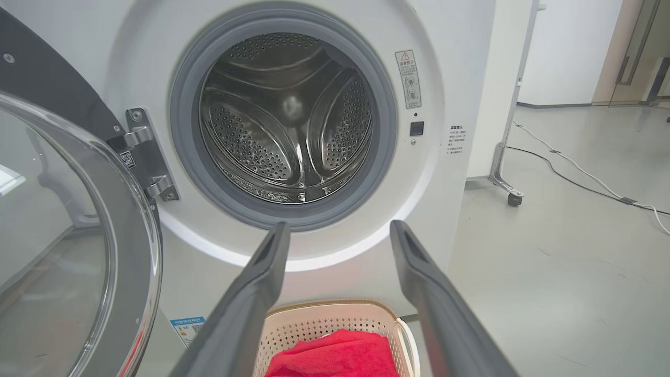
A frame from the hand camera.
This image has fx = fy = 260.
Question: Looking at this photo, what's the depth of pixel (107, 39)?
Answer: 233mm

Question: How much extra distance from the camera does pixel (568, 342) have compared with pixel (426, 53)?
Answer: 280mm

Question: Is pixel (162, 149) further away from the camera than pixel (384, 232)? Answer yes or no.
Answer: no

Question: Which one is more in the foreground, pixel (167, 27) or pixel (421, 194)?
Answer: pixel (167, 27)

